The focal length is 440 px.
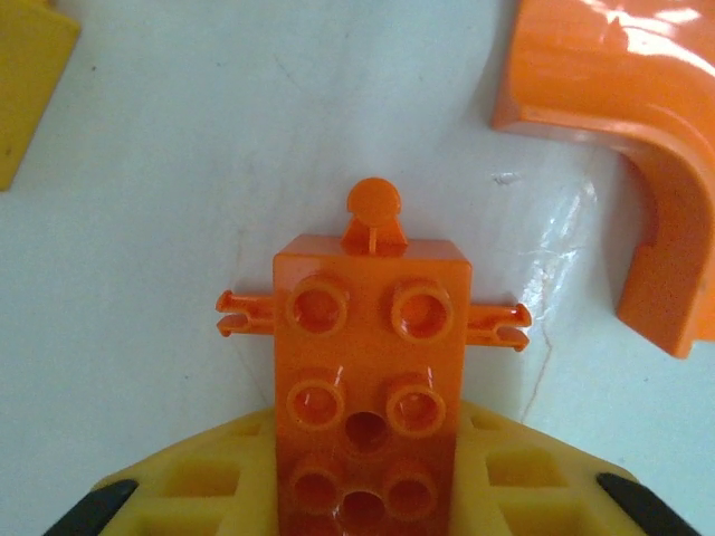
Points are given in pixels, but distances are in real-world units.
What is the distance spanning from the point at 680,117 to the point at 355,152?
53 millimetres

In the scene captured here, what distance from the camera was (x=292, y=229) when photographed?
88 millimetres

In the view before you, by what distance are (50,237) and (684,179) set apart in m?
0.118

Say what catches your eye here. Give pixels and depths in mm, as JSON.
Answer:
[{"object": "desk", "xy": [168, 168], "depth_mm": 87}, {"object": "studded orange brick", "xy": [369, 380], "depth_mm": 71}]

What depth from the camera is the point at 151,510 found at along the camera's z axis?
5.6 centimetres

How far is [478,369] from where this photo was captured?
0.092m

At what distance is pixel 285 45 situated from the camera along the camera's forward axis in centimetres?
8.0

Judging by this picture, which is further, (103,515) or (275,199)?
(275,199)

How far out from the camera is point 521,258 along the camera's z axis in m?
0.086

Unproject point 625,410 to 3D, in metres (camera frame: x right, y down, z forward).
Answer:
(0.056, 0.030, 0.092)

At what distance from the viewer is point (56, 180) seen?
89 millimetres

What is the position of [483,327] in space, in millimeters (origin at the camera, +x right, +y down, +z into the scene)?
(24, 12, 85)

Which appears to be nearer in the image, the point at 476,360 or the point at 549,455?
the point at 549,455

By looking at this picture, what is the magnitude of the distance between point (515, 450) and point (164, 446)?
0.078m

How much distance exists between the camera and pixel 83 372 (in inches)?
3.91

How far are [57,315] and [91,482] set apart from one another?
1.70 inches

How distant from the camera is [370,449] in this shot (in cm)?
7.3
